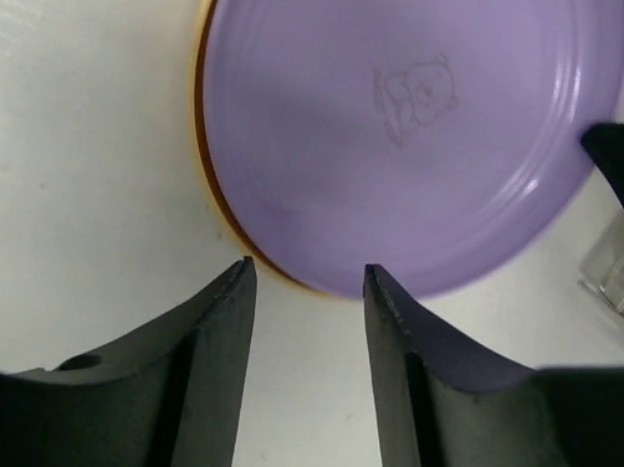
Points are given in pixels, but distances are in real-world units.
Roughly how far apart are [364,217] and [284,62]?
8.5cm

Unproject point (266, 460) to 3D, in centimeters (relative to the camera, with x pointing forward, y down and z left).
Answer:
(30.2, 13.8, 2.7)

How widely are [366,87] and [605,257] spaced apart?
278 millimetres

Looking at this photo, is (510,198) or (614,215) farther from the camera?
(614,215)

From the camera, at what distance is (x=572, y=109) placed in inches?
9.69

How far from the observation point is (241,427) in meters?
0.282

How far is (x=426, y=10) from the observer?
216mm

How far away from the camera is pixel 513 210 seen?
26.2 centimetres

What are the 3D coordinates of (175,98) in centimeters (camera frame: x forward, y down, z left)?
(19.2, -5.4, 5.4)

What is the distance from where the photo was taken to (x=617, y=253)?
15.04 inches

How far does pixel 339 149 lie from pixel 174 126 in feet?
0.238

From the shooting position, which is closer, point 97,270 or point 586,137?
point 97,270

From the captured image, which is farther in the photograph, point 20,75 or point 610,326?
point 610,326

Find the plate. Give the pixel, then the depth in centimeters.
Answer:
[417, 98], 22.8 centimeters

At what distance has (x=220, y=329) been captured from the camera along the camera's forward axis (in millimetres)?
102

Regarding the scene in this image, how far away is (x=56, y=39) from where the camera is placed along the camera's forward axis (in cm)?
16.8

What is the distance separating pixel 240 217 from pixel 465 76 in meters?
0.131

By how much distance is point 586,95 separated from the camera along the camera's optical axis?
0.791ft
